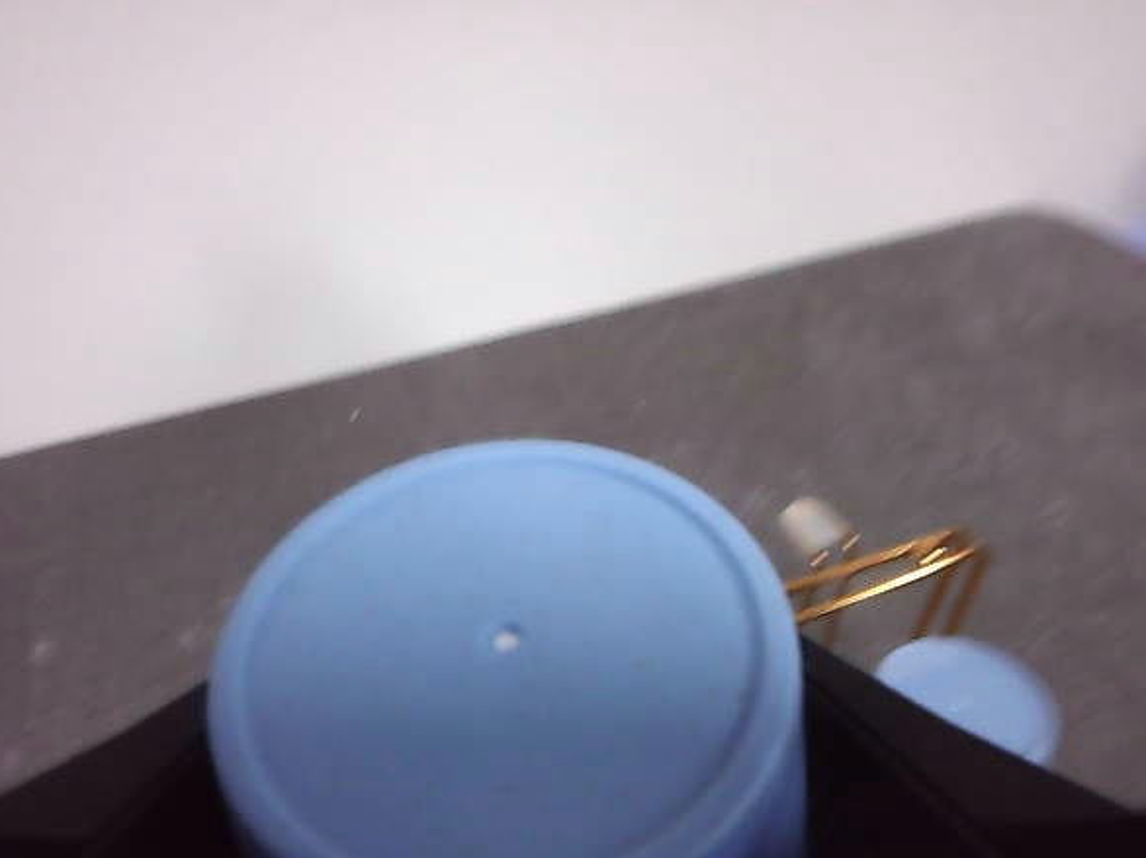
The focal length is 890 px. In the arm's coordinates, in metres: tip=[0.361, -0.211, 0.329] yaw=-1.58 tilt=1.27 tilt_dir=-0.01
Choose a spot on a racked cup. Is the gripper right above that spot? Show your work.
Racked cup: at (970, 696)
Where the gripper would land: (534, 649)
Offset right in the picture ≈ 0.151 m
Offset up in the picture ≈ 0.110 m, ignoring height (the point only appears below the landing spot because of the viewpoint)
Picture right, in the arm's axes = (cos(yaw), sin(yaw)) = (cos(-1.58), sin(-1.58)) = (-0.009, -1.000)
Picture up, in the arm's axes = (-sin(yaw), cos(yaw)) = (1.000, -0.009)
Move = offset right · picture right + offset up · picture up = 0.151 · (-0.009, -1.000) + 0.110 · (1.000, -0.009) = (0.109, -0.152) m
Goal = tip + move = (0.361, -0.211) + (0.109, -0.152) = (0.470, -0.363) m
Length of the move = √(0.109² + (-0.152)²) = 0.187 m
Lined up (within 0.02 m)? 0.187 ≥ 0.02, so no
